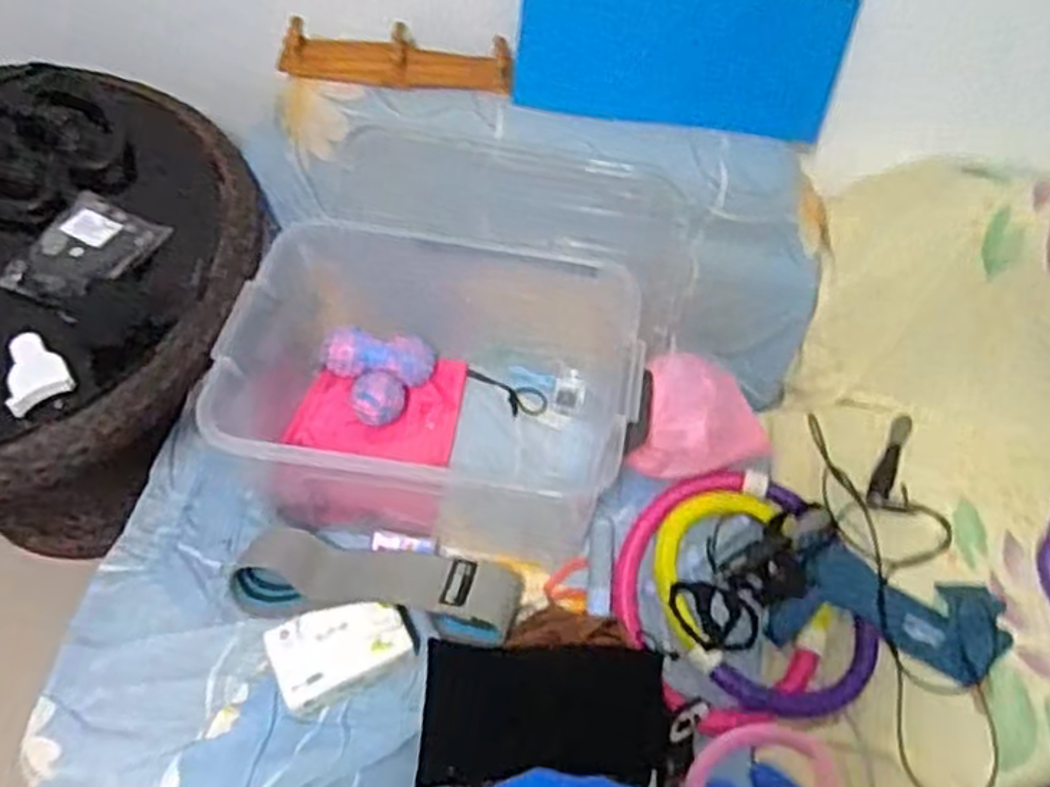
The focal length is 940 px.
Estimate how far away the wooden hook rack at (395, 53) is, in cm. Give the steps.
Edges: (281, 44), (513, 68)
Physical span: about 30.2 cm
Apparent span = sqrt((513 - 281)^2 + (68 - 44)^2) = 233 px
Depth = focal length * physical span / apparent span = 940 * 30.2 / 233 = 121.8 cm
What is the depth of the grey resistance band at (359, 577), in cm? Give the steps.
Edges: (235, 564), (521, 602)
Physical span: about 32.7 cm
Apparent span = sqrt((521 - 235)^2 + (602 - 564)^2) = 289 px
Depth = focal length * physical span / apparent span = 940 * 32.7 / 289 = 106.4 cm
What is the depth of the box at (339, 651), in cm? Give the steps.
Edges: (273, 677), (407, 618)
Physical span: about 16.3 cm
Apparent span = sqrt((407 - 273)^2 + (677 - 618)^2) = 146 px
Depth = focal length * physical span / apparent span = 940 * 16.3 / 146 = 104.9 cm
